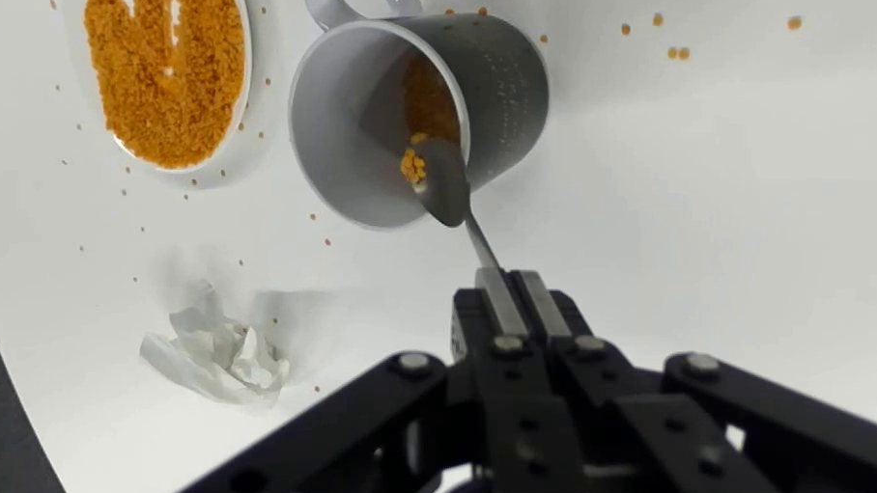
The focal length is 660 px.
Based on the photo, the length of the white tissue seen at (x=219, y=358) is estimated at nine centimetres.
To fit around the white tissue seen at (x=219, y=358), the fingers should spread six centimetres.
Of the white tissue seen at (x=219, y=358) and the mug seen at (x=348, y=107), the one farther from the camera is the white tissue.
